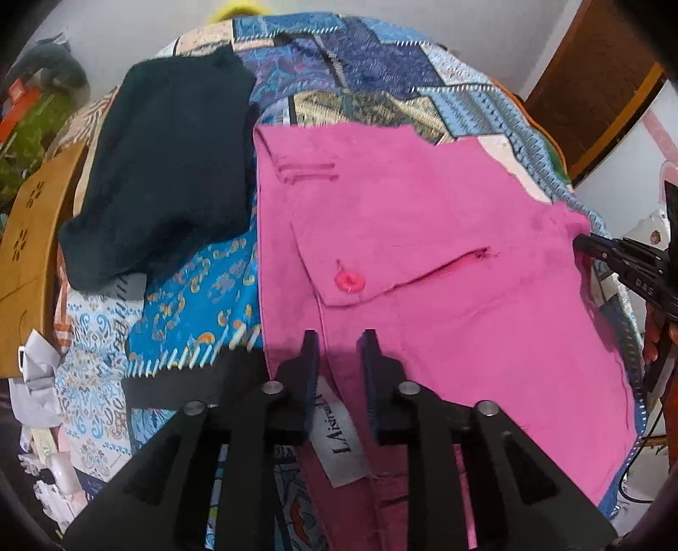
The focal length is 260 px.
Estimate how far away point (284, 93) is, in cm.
28.1
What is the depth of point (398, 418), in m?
0.068
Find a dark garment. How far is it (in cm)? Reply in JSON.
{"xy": [168, 188], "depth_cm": 16.7}
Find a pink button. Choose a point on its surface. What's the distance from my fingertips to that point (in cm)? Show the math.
Where the fingertips would meet: pixel (339, 341), depth ~ 13.1 cm
Pink button: pixel (349, 282), depth ~ 14.1 cm
Forward = object depth - fingertip depth = 14.1 - 13.1 = 1.0 cm
Right of the fingertips ~ 0.6 cm
Down from the fingertips ~ -3.0 cm
Total distance = sqrt(forward**2 + right**2 + down**2) = sqrt(1.0**2 + 0.6**2 + (-3.0)**2) = 3.2 cm
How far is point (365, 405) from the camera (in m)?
0.100
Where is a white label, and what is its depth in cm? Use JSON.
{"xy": [335, 441], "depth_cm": 8.4}
